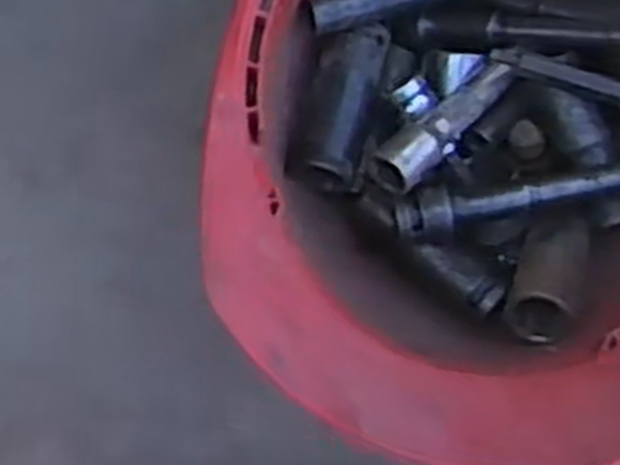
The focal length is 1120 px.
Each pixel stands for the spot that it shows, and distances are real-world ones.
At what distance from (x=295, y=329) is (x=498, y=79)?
164mm

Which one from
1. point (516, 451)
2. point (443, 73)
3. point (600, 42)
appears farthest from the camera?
point (443, 73)

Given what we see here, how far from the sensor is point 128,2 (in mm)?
565

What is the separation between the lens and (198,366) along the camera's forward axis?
557mm

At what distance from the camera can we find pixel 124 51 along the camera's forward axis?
566 mm

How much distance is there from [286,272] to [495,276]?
11.2 centimetres

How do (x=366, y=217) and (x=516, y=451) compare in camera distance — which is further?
(x=366, y=217)

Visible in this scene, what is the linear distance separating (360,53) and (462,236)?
9.4cm

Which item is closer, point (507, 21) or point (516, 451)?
point (516, 451)

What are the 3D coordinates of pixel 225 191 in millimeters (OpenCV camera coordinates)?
(-32, -16, 420)

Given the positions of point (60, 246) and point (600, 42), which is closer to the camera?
point (600, 42)

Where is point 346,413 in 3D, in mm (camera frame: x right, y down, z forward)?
(13, 64, 402)

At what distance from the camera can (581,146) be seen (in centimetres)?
50.2

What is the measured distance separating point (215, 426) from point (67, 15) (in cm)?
22.4

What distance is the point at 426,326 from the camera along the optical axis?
0.485m

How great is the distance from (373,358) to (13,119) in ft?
0.849

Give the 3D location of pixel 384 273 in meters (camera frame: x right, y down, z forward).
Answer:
(0.033, 0.018, 0.506)

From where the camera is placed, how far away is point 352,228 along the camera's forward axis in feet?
1.690

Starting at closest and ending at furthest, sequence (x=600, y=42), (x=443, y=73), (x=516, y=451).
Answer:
1. (x=516, y=451)
2. (x=600, y=42)
3. (x=443, y=73)

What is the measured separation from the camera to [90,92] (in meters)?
0.568

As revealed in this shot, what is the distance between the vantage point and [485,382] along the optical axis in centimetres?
41.4

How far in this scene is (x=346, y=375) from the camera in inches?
16.00

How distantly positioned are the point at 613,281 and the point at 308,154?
0.458 ft
